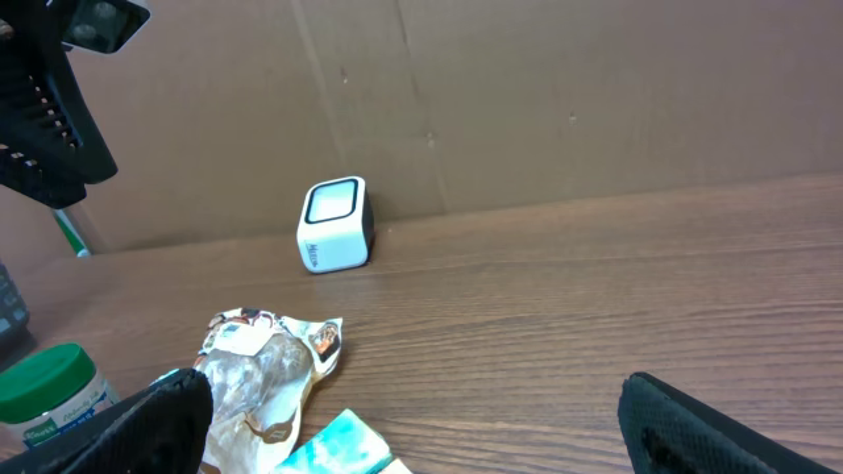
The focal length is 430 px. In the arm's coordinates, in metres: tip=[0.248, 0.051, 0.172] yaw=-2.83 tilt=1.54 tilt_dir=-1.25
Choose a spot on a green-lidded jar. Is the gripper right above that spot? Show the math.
Green-lidded jar: pixel (57, 393)
Where the gripper would land: below the picture
Gap right in the picture ≈ -0.314 m
Gap up in the picture ≈ 0.169 m
Picture right, in the arm's axes = (cos(yaw), sin(yaw)) = (cos(-2.83), sin(-2.83)) = (-0.952, -0.307)
Picture up, in the arm's axes = (-sin(yaw), cos(yaw)) = (0.307, -0.952)
Move = gap right * picture right + gap up * picture up = -0.314 * (-0.952, -0.307) + 0.169 * (0.307, -0.952) = (0.351, -0.064) m
Target = tip + move = (0.248, 0.051) + (0.351, -0.064) = (0.599, -0.013) m
Length of the move = sqrt(0.351^2 + (-0.064)^2) = 0.357 m
Lined up (within 0.02 m)? 0.357 >= 0.02, so no
